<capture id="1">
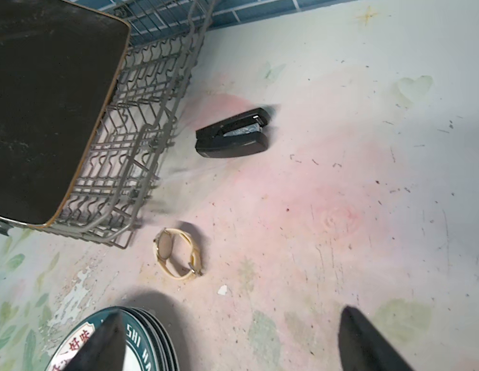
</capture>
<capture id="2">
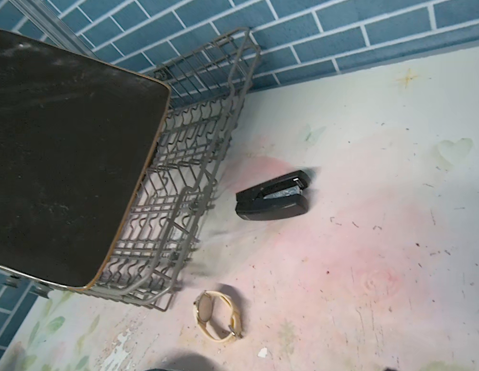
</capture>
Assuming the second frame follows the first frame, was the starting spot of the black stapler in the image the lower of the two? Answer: No.
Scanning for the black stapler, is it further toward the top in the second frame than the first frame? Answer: No.
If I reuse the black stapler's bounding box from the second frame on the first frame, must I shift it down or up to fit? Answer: Up.
